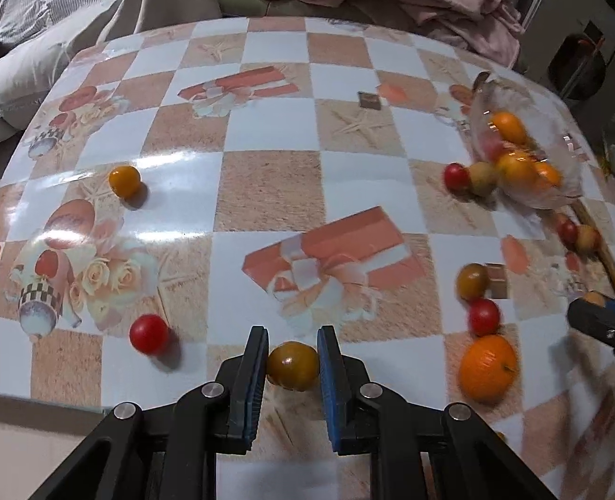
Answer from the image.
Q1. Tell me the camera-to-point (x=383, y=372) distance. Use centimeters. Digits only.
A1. 14.0

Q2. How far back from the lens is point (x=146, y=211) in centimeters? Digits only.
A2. 16.3

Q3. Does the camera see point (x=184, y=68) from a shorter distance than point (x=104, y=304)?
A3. No

